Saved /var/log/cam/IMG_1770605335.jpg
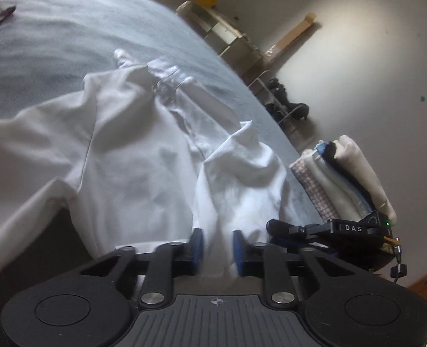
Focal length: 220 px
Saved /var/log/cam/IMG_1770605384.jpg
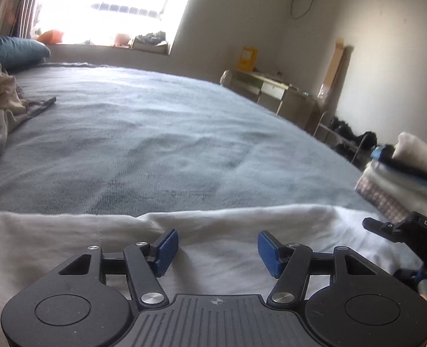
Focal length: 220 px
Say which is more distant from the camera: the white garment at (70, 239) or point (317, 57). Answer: point (317, 57)
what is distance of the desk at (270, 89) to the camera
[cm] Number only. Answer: 177.2
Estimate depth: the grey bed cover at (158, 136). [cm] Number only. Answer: 40.1
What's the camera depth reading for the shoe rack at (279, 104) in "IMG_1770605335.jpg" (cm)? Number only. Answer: 165.3
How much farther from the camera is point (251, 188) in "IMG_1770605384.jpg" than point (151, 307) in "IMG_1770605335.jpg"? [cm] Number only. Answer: 26.7
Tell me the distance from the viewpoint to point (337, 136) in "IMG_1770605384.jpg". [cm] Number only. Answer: 153.4
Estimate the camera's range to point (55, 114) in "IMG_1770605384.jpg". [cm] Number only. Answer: 37.0
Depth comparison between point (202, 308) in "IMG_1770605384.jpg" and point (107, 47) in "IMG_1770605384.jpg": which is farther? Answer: point (107, 47) in "IMG_1770605384.jpg"
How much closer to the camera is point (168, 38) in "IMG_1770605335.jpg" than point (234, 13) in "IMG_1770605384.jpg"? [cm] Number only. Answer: 121.8
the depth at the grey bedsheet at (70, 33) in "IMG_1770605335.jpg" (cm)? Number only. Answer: 26.8
